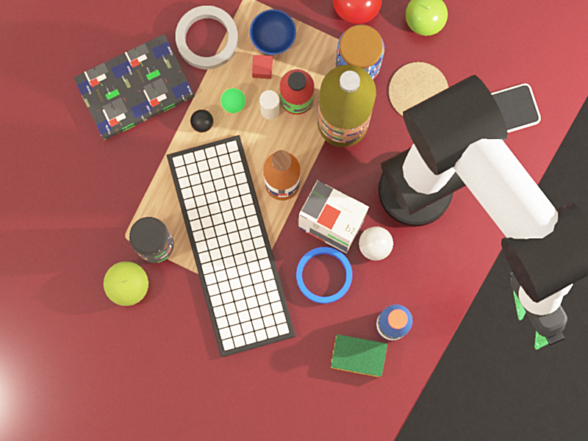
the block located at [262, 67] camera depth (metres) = 2.51
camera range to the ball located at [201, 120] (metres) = 2.49
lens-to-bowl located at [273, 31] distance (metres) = 2.55
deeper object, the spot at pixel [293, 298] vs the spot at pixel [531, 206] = spot at pixel [293, 298]
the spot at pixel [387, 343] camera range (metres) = 2.48
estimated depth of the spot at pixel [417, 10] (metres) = 2.49
